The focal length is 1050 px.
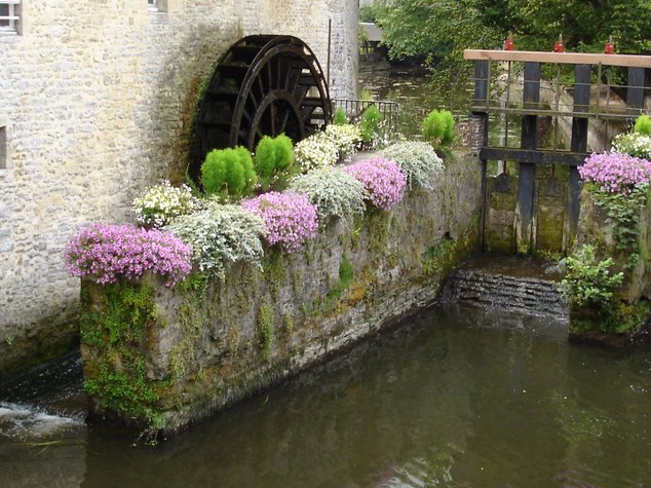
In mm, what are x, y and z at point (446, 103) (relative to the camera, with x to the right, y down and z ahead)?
(2513, -2929, 21740)

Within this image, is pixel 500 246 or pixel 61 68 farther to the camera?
pixel 500 246

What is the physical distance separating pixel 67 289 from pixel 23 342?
93 cm

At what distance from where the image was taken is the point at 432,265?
14.9m

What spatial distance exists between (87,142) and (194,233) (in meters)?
2.99

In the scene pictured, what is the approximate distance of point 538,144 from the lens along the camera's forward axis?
17.4m

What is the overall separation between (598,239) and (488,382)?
2.46m

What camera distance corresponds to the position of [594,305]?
42.5 ft

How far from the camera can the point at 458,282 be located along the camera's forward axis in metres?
15.3

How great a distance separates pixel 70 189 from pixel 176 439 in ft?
11.8

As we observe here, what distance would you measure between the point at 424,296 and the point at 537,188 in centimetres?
291

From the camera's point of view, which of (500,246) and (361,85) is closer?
(500,246)

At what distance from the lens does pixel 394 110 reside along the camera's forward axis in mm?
18489

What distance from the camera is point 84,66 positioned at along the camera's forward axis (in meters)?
12.0

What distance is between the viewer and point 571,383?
1182cm

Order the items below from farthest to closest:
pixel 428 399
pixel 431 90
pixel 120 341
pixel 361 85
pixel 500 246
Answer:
pixel 361 85 → pixel 431 90 → pixel 500 246 → pixel 428 399 → pixel 120 341

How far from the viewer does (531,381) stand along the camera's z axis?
39.0 feet

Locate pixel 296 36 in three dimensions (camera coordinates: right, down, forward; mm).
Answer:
(-473, -3338, 16832)

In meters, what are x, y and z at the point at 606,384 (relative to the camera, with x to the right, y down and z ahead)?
(3.15, 1.58, 11.79)

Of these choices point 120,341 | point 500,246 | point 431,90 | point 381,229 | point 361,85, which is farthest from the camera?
point 361,85

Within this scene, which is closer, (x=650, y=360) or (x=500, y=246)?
(x=650, y=360)

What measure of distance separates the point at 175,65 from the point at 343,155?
2650 mm

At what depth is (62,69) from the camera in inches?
460
